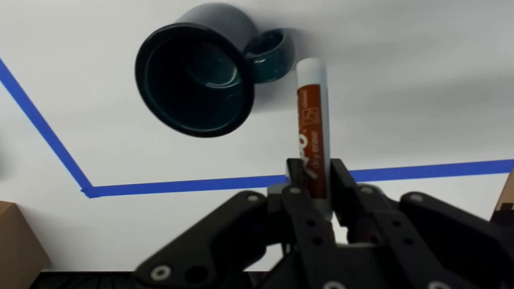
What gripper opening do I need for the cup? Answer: 89 mm
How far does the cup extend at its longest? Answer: 132 mm
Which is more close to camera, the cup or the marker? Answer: the marker
